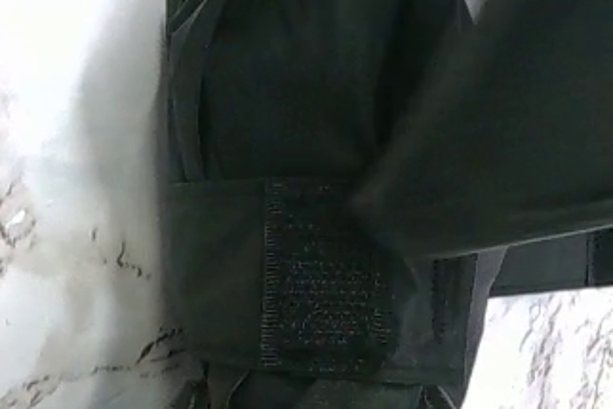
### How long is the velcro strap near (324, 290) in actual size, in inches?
2.0 in

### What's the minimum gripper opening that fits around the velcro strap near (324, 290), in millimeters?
29 mm

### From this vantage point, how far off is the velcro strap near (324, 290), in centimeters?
11.1 cm

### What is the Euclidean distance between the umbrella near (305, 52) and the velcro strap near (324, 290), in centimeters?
3.4 cm

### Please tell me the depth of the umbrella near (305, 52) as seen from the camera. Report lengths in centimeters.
10.7 cm

